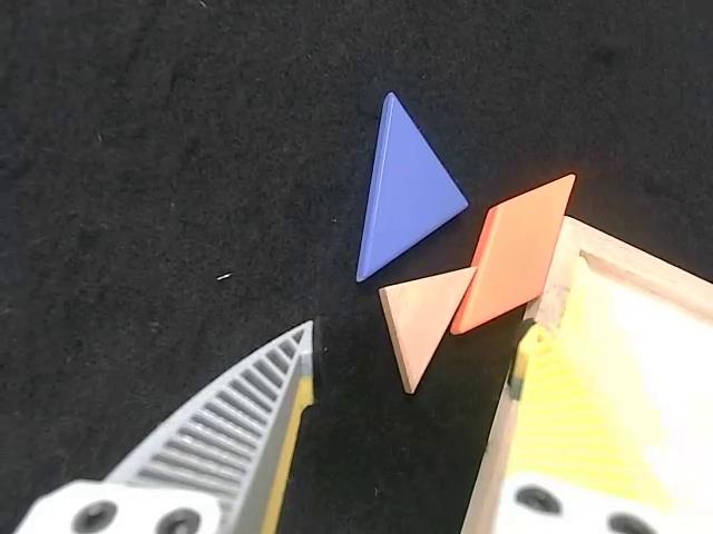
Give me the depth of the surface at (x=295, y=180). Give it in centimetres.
about 16.9 centimetres
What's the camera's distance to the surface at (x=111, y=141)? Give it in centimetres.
about 15.9 centimetres
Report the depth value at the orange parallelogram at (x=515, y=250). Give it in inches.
about 6.9 inches
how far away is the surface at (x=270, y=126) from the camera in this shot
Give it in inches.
about 6.7 inches
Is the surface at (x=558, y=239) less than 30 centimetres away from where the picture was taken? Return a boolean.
true
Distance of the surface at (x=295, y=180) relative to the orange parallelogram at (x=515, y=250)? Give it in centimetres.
about 7.9 centimetres
